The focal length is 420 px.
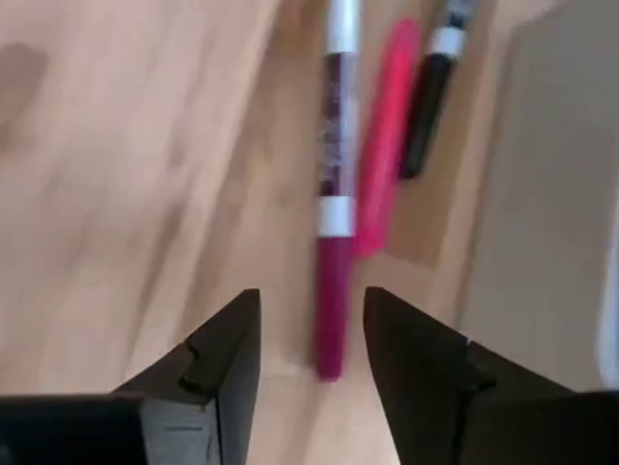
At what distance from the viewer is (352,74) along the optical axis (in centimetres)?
14.2

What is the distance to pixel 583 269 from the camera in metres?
0.130

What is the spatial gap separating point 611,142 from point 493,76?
0.208 ft

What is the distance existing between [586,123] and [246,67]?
11.1 cm

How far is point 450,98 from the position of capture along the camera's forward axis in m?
0.169

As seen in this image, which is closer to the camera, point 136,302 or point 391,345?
point 391,345

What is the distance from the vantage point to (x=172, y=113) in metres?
0.127

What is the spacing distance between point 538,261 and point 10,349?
0.541 ft

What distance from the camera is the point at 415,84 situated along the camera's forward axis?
0.527 feet

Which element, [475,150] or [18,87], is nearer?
[18,87]

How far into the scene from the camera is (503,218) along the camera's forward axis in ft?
0.545

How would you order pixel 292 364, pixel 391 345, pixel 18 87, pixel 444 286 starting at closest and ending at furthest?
pixel 391 345
pixel 18 87
pixel 292 364
pixel 444 286

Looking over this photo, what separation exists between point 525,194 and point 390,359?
10.3cm

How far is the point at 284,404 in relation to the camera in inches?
5.38

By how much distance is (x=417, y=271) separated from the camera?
0.523 ft

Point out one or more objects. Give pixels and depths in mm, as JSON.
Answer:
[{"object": "dark pink marker", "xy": [332, 252], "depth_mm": 136}, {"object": "bright pink marker", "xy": [384, 142], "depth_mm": 148}]

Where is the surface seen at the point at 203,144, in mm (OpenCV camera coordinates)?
(-34, -28, 130)

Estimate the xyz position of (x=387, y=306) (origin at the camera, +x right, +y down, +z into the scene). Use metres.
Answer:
(0.017, 0.016, 0.093)
